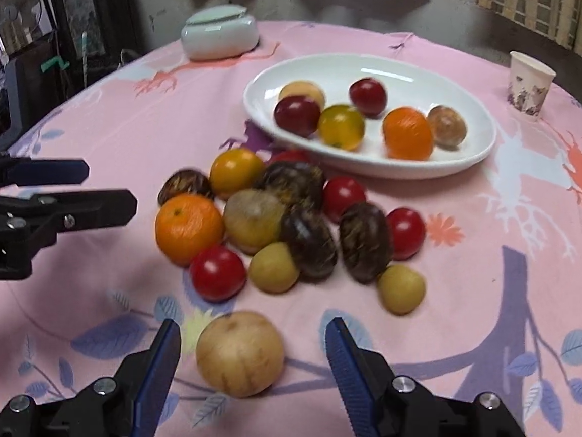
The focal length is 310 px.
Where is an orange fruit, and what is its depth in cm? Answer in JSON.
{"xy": [187, 221], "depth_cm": 18.3}
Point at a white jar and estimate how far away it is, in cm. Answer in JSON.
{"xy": [215, 32], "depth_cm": 41.4}
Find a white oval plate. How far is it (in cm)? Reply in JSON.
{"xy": [416, 87], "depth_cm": 30.2}
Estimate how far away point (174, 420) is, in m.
0.137
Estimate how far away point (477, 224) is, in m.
0.188
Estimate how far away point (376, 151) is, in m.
0.240
